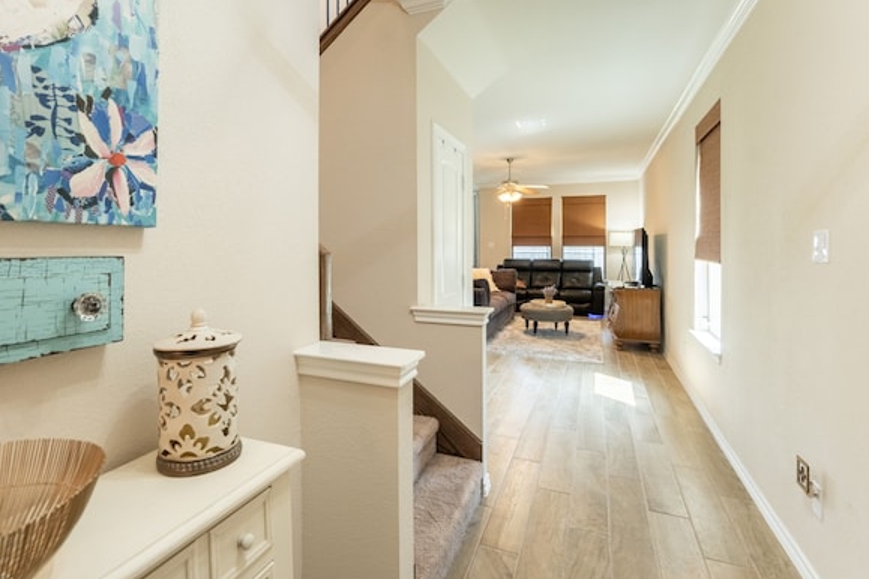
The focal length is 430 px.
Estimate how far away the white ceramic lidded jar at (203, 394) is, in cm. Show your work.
Opposite edges: (196, 311), (197, 475)
True size ≈ 31.7 cm
Size in the image = √((197 − 196)² + (475 − 311)²) = 164 px
Distance = focal length × true size / size in the image = 430 × 31.7 / 164 = 83.1 cm
